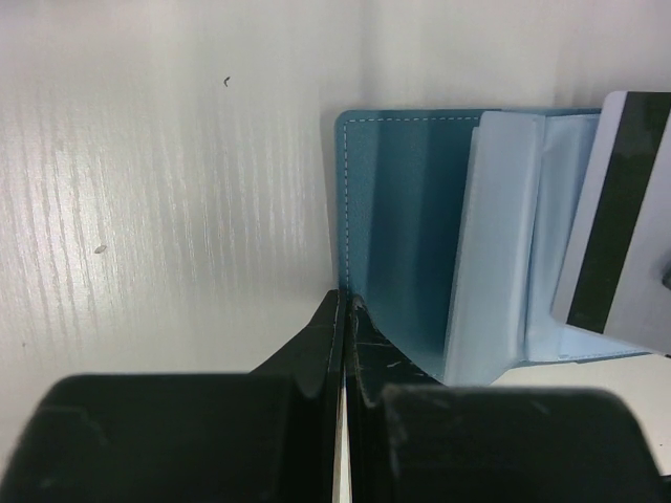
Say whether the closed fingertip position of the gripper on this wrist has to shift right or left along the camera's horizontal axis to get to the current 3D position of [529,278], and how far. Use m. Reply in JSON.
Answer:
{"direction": "right", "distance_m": 0.070}

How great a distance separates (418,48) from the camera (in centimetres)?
13.6

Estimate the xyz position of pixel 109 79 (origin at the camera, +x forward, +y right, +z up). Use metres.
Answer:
(0.122, -0.070, 0.052)

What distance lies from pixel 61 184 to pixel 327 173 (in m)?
0.084

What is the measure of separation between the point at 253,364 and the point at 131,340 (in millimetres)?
43

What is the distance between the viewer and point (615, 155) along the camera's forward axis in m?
0.134

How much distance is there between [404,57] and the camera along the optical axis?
13.6 cm

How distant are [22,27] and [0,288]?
0.079m

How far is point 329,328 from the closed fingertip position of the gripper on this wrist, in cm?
4.2

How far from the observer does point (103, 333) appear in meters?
0.140

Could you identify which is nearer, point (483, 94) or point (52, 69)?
point (52, 69)

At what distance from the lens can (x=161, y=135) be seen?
0.128 metres

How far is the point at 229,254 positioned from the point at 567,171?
0.122 meters

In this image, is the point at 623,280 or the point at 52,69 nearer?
the point at 52,69

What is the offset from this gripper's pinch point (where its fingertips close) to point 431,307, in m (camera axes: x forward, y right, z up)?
(0.005, 0.033, -0.002)

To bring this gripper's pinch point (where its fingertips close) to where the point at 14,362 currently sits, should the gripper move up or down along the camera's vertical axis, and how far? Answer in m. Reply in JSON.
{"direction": "down", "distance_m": 0.018}

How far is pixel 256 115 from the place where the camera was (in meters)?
0.132

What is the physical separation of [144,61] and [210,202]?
46 millimetres

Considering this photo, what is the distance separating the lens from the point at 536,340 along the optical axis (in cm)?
15.9

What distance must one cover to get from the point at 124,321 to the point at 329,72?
10.9cm

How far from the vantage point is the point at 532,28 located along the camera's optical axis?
0.141 m

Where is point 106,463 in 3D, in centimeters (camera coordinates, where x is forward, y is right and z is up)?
(3.0, -1.7, -1.6)

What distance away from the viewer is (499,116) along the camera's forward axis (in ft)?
0.438

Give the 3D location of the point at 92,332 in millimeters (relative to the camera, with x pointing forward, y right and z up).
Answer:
(139, -85, -28)
